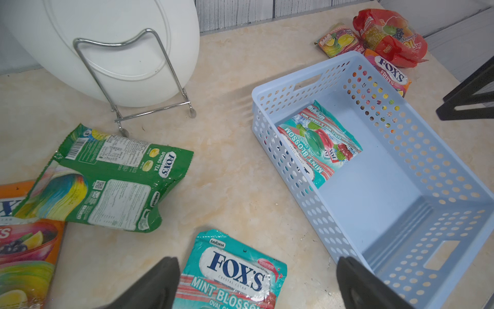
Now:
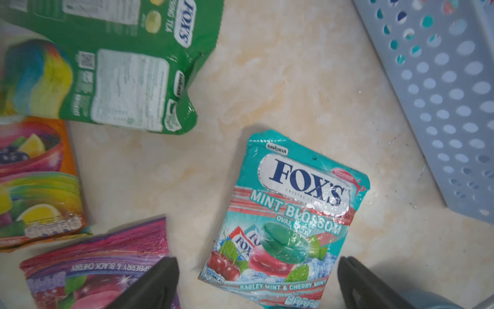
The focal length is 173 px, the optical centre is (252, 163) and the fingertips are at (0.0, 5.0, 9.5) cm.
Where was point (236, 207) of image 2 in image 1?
[179, 293]
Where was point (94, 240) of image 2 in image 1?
out of view
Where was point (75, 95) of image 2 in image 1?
[83, 206]
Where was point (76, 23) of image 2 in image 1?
[101, 165]
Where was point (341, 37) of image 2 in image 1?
[262, 172]
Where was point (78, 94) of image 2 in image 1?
[85, 205]
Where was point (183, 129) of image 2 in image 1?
[150, 228]
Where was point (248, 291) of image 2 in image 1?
out of view
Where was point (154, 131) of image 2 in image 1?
[129, 230]
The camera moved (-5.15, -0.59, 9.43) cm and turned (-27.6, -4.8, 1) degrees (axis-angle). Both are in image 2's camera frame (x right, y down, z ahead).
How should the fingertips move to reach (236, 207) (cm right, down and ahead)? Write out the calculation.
Match in image 1: (179, 293)
Lens distortion: small, but non-square pixels can throw off triangulation
Depth ≈ 17.1 cm
Right of the camera ≈ -1.6 cm
Down from the camera ≈ 4.1 cm
From the fingertips = (right, down, depth) - fingertips = (-1.6, 4.1, 17.1) - (0.0, 5.0, 9.5) = (-1.6, -0.9, 7.6) cm
Would closing now pinch that exact spot? no
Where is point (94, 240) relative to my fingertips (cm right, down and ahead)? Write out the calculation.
Match in image 1: out of view, so can't triangulate
Depth ≈ 16.8 cm
Right of the camera ≈ -15.4 cm
Down from the camera ≈ 7.0 cm
From the fingertips = (right, down, depth) - fingertips = (-15.4, 7.0, 16.8) - (0.0, 5.0, 9.5) = (-15.4, 2.0, 7.3) cm
Would closing now pinch that exact spot? no
